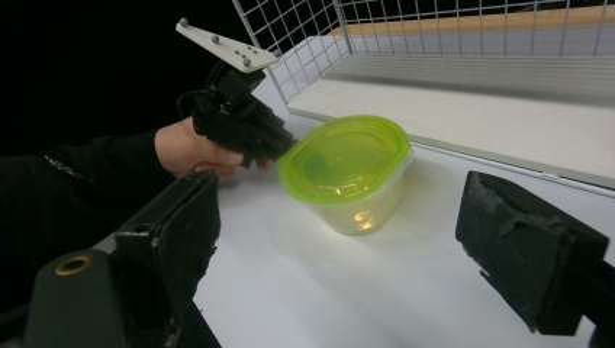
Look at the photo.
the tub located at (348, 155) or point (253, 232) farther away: Point (253, 232)
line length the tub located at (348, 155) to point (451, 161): 101 millimeters
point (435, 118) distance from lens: 319 millimeters
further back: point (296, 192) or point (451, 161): Point (451, 161)
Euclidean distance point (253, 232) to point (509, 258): 269 millimeters
